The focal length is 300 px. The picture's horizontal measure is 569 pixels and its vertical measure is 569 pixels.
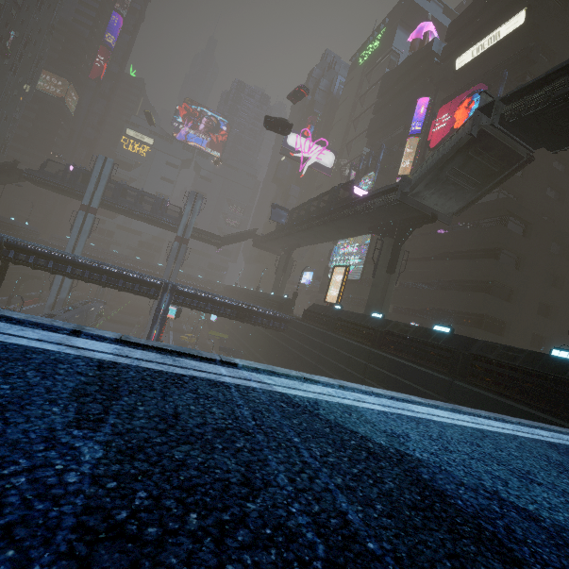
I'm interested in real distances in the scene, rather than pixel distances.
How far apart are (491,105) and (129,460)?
893 inches

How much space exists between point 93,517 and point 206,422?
1.04 metres

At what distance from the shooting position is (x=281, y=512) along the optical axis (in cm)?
145

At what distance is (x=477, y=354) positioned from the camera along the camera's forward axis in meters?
13.8

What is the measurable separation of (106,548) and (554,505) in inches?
129

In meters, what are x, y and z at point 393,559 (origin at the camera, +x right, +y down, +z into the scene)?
(0.48, 1.21, 1.37)

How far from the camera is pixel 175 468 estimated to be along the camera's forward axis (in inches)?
60.5

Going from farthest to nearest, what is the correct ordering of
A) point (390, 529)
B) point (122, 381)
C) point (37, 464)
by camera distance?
point (122, 381) → point (390, 529) → point (37, 464)

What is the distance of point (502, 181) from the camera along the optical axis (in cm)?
2121

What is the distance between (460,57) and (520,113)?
89.5ft

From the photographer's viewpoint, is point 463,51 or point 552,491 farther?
point 463,51

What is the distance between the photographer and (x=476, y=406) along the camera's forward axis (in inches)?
501

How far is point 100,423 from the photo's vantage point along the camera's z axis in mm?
1738

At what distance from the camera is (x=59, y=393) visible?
1940 millimetres

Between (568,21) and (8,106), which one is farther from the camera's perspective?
(8,106)

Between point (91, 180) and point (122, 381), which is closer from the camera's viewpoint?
point (122, 381)

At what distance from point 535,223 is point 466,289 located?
8.16m

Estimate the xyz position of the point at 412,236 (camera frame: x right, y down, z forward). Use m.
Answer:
(15.58, -5.91, 36.71)

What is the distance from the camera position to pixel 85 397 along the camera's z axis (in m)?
1.98

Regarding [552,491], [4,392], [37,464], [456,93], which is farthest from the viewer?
[456,93]

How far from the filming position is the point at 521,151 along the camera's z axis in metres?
19.2

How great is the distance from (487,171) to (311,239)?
81.2 ft

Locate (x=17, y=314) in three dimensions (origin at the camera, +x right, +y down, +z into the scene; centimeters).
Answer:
(-294, 33, 330)
